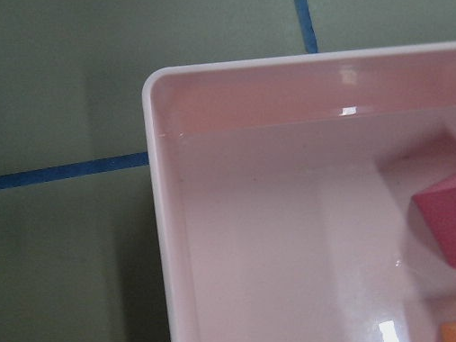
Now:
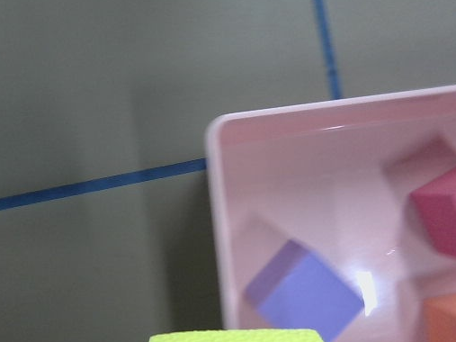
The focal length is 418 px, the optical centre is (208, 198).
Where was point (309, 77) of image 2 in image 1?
hidden
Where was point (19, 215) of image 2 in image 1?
out of view
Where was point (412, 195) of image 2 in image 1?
[416, 197]
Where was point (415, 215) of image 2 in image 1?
[421, 222]
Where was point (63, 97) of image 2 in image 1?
[13, 79]
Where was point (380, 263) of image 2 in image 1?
[382, 279]
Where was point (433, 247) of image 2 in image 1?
[446, 261]
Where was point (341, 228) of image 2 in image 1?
[331, 234]
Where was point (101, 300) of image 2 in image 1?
[37, 314]
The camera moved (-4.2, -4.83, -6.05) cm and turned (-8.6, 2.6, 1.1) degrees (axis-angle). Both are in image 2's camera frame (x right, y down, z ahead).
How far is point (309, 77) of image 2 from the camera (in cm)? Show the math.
In image 1: hidden, so can't triangulate
Depth ≈ 37.1 cm
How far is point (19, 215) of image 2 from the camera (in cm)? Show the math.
In image 1: out of view, so can't triangulate
Depth ≈ 35.6 cm
